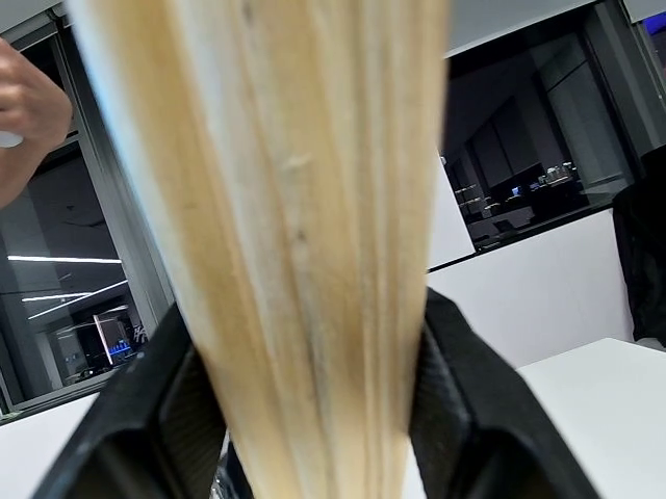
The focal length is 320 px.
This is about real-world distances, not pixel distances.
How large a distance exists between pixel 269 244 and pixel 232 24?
0.103ft

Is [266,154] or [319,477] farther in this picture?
[319,477]

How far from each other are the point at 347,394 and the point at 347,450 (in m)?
0.018

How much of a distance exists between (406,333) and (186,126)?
53mm

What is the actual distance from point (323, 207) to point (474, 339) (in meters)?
0.040

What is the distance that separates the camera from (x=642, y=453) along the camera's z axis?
41.0 centimetres

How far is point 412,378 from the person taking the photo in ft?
0.223

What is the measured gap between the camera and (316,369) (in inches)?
2.48

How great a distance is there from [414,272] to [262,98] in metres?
0.038

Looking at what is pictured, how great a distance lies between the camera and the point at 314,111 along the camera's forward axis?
47mm

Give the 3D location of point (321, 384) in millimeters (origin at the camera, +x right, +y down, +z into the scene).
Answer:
(-1, 24, 65)

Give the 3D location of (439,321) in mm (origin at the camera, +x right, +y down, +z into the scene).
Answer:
(24, 11, 67)

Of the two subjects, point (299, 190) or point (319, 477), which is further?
point (319, 477)

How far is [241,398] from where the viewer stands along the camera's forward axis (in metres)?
0.067

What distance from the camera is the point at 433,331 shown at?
64 millimetres

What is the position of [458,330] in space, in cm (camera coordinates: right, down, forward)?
(2.8, 1.3, 6.5)

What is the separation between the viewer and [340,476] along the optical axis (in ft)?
0.256

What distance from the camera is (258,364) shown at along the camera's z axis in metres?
0.063

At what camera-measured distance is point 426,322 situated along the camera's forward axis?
0.066 metres

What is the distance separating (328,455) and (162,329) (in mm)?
47

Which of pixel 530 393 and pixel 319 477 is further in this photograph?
pixel 319 477
